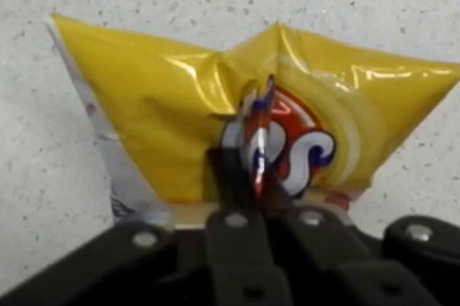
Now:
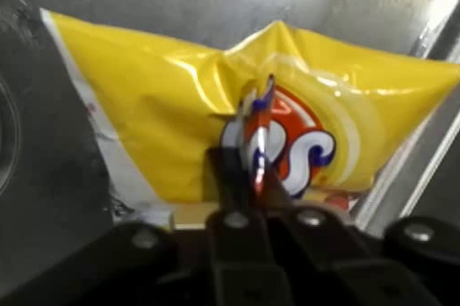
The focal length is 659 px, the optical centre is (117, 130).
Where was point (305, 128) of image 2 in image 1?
moved
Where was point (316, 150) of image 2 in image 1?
moved
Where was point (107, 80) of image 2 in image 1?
moved
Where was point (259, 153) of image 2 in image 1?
moved
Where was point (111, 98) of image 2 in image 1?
moved
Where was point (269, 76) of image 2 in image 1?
moved
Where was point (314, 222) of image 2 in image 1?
on the gripper
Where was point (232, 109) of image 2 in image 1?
moved
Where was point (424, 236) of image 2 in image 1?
on the gripper
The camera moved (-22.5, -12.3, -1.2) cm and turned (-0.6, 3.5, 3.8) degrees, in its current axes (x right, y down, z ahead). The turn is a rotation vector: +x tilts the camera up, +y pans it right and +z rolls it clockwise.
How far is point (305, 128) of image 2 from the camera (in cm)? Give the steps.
Match in image 1: it moved, so can't triangulate
Depth by eye: about 16.0 cm
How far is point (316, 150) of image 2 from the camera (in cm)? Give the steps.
Match in image 1: it moved, so can't triangulate
Depth by eye: about 16.1 cm
